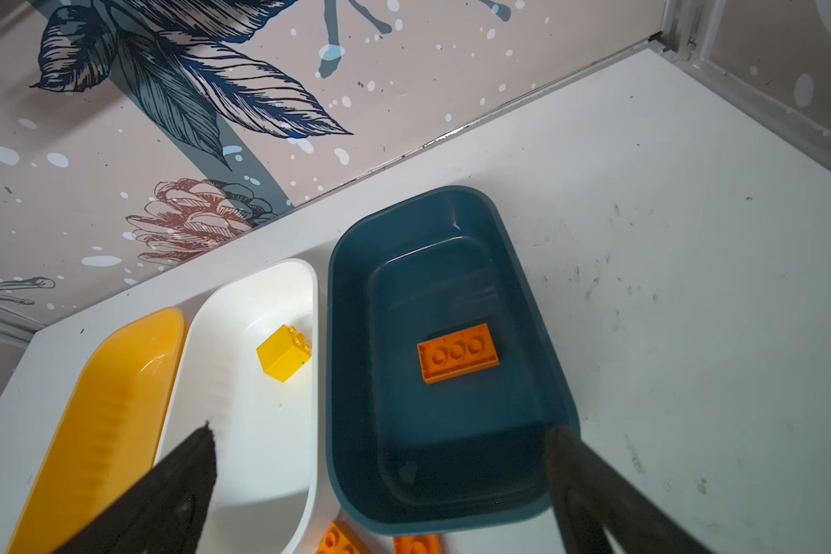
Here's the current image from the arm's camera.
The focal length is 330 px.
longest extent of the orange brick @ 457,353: 0.063m
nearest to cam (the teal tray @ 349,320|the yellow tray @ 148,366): the teal tray
